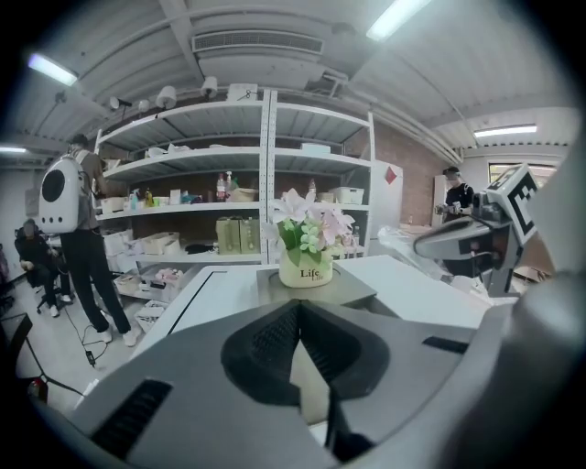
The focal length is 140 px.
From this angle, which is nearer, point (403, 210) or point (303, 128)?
point (303, 128)

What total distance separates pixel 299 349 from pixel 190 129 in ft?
6.271

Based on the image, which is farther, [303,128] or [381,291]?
[303,128]

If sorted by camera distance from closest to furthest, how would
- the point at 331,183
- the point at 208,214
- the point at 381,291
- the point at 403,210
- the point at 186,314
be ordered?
1. the point at 186,314
2. the point at 381,291
3. the point at 208,214
4. the point at 331,183
5. the point at 403,210

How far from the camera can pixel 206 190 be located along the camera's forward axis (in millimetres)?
1432

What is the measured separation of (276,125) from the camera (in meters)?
1.208

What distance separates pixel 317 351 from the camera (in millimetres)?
79

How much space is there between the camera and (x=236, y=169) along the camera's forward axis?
4.664 feet

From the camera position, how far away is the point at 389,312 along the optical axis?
21.2 centimetres

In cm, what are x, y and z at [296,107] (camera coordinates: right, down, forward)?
(0.9, -105.1, 90.6)

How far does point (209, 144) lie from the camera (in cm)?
132.1

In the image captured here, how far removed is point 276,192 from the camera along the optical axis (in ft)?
5.363

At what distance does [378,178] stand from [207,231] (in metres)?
2.033

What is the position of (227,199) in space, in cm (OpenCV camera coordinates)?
(-55.0, -28.8, 104.4)

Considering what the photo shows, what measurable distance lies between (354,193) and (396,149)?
1.822 metres

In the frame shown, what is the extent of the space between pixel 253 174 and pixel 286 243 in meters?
1.504

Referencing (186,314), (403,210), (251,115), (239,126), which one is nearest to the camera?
(186,314)

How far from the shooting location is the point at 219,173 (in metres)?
1.419

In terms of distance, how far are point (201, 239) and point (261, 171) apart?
119.3cm

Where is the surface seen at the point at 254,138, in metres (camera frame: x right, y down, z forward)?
(-0.488, -1.142, 1.419)

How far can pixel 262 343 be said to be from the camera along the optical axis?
6.4 centimetres

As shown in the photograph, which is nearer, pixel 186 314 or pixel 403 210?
pixel 186 314

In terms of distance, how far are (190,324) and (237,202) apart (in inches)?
35.51
